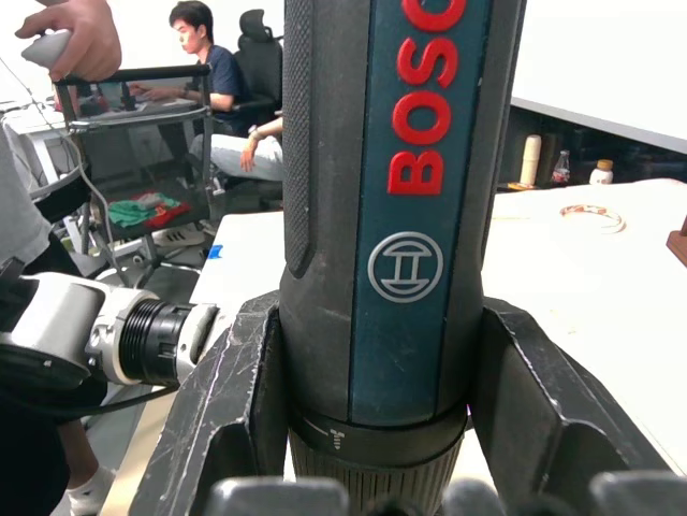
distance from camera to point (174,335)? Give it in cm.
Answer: 27.8 centimeters
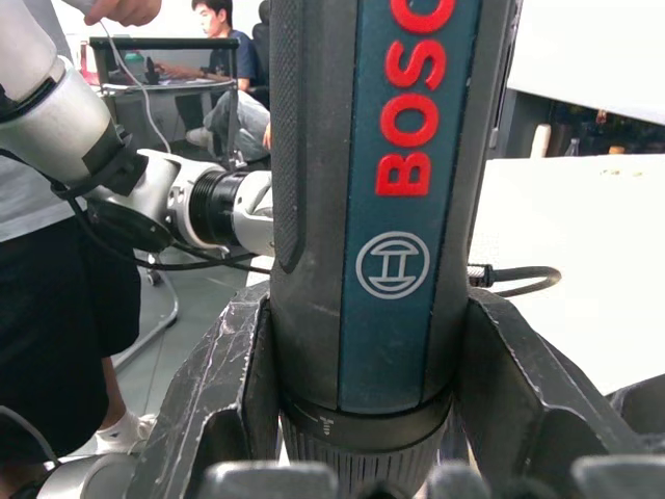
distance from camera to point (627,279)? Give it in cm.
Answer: 41.6 centimeters
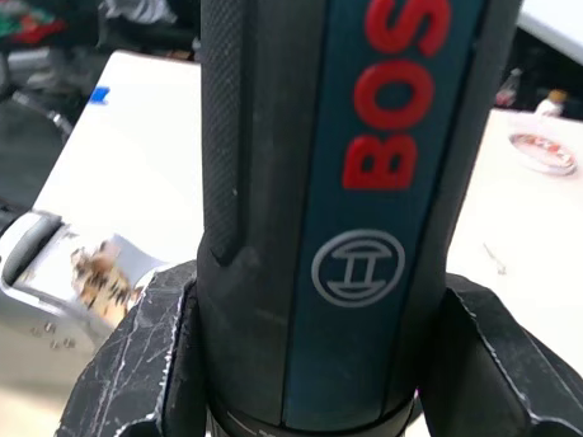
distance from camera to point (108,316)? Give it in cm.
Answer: 22.8 centimeters
